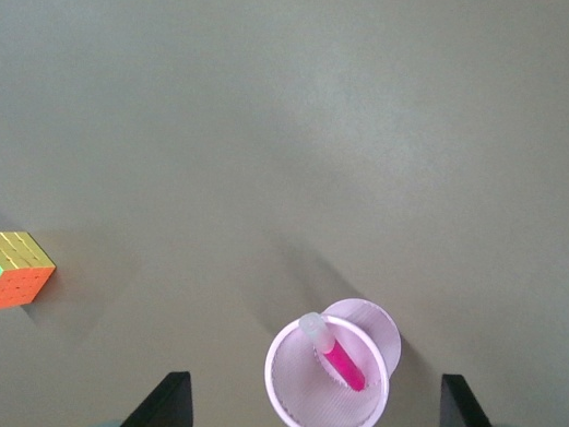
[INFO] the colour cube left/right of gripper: Left
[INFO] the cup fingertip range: 17.9 cm
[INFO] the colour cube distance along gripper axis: 26.9 cm
